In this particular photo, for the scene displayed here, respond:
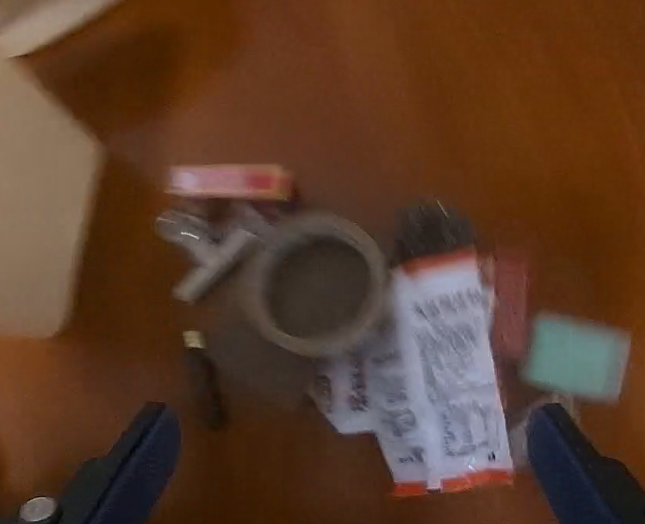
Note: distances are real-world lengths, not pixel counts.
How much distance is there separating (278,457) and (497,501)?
0.562 feet

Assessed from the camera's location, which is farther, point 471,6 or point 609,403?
point 471,6

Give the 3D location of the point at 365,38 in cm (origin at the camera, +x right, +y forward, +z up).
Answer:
(3.8, 41.4, 21.0)

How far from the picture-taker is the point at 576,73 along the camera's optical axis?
37.5cm

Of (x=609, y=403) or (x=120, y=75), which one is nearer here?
(x=609, y=403)

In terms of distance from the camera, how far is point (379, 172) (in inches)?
15.02

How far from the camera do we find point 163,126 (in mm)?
426

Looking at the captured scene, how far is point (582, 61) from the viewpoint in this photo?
377 mm

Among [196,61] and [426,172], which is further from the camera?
[196,61]

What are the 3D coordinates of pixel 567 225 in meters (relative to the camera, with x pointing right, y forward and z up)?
(0.196, 0.348, 0.030)

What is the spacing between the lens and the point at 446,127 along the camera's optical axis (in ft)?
1.252

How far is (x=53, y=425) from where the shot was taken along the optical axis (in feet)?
1.245

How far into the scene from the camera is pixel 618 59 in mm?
372

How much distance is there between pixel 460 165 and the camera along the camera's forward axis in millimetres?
373

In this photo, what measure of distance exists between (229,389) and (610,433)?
1.000 ft

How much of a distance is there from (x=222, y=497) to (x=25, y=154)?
0.317 meters

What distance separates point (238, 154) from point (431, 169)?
16.5cm

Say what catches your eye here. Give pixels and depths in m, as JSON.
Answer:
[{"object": "teal card", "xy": [576, 358], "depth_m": 0.324}, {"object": "tape roll", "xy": [323, 291], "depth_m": 0.315}, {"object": "red box", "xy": [233, 183], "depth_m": 0.383}, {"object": "small dark stick", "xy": [206, 385], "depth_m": 0.363}]
